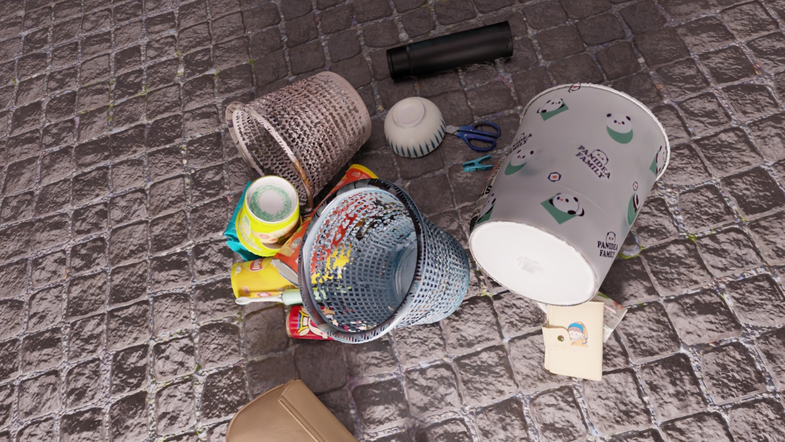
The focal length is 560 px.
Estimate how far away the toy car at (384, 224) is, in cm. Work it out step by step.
Edges: (360, 224), (414, 225)
Actual size ≈ 9.5 cm
Size in the image = √((414 - 360)² + (225 - 224)²) = 54 px
Depth = focal length × actual size / size in the image = 560 × 9.5 / 54 = 98.5 cm
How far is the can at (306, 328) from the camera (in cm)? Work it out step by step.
Edges: (294, 305), (328, 340)
Actual size ≈ 7.8 cm
Size in the image = √((328 - 294)² + (340 - 305)²) = 49 px
Depth = focal length × actual size / size in the image = 560 × 7.8 / 49 = 89.1 cm
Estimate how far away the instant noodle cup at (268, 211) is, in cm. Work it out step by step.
Edges: (269, 175), (268, 256)
Actual size ≈ 12.9 cm
Size in the image = √((269 - 268)² + (256 - 175)²) = 81 px
Depth = focal length × actual size / size in the image = 560 × 12.9 / 81 = 89.2 cm
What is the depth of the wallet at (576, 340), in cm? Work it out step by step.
Edges: (588, 301), (588, 379)
Actual size ≈ 11.5 cm
Size in the image = 379 - 301 = 78 px
Depth = focal length × actual size / size in the image = 560 × 11.5 / 78 = 82.6 cm
